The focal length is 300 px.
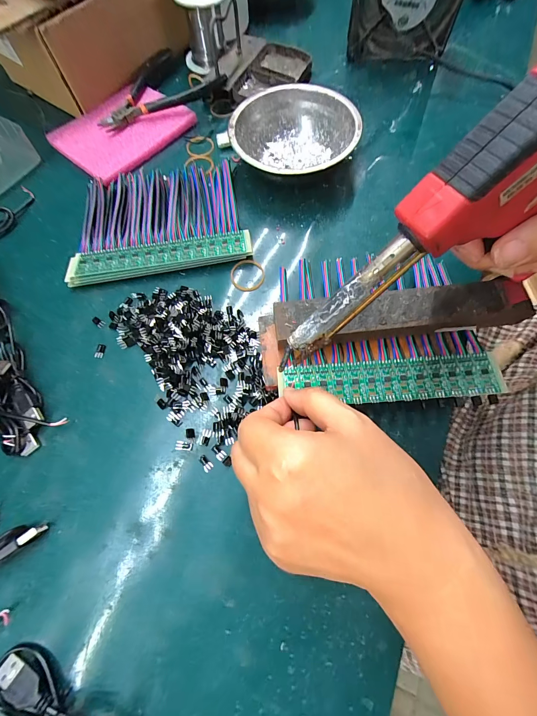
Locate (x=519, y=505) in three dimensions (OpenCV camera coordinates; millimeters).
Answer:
(198, 116, 237)

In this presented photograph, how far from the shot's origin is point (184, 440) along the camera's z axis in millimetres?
230

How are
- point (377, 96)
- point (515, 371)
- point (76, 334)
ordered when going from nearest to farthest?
point (76, 334), point (515, 371), point (377, 96)

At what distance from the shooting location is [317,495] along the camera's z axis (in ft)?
0.440

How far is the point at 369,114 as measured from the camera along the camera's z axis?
0.353 meters

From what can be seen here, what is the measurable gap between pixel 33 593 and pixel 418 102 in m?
0.587

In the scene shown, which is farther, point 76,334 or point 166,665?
point 76,334

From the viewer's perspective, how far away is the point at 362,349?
23.6cm

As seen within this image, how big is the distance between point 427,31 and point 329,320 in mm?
452

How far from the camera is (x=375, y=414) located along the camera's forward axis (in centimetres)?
23.2

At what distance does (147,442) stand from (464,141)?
0.844 feet

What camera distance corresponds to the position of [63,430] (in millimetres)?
236

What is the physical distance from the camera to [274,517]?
0.141 meters

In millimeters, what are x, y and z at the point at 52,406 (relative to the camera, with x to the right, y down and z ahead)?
(-174, 39, 243)

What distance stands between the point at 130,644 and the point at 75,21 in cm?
55.3

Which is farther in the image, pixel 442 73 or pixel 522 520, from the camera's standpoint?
pixel 442 73

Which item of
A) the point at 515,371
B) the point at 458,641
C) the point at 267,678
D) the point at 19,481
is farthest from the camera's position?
the point at 515,371

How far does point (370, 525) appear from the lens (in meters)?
0.133

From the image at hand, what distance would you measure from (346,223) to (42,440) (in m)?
0.327

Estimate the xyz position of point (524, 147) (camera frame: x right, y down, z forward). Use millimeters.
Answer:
(99, -81, 116)

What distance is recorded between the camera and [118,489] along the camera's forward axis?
8.66 inches

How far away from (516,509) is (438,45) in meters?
0.522

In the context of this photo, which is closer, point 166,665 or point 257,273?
point 166,665
